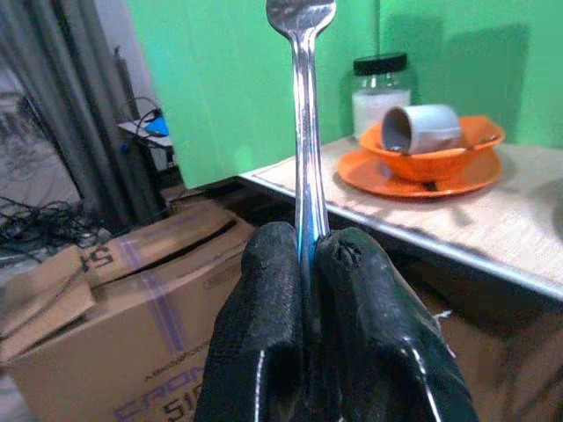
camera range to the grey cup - 465 millimeters.
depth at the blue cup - Not found.
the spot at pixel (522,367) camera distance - 524 millimeters.
